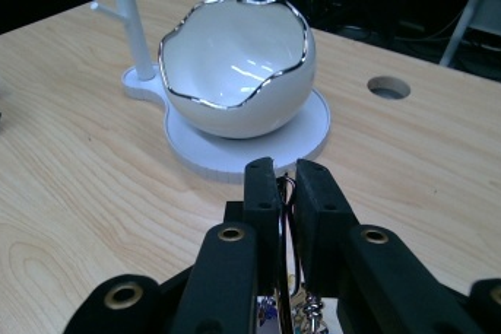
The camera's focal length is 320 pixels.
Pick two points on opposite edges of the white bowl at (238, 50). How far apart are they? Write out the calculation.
Actual size ≈ 13.0 cm
Edge pixels: (161, 69), (314, 69)
Size in the image = 314 − 161 = 153 px
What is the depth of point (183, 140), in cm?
30.2
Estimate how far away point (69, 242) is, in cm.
24.8
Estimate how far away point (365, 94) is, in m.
0.366
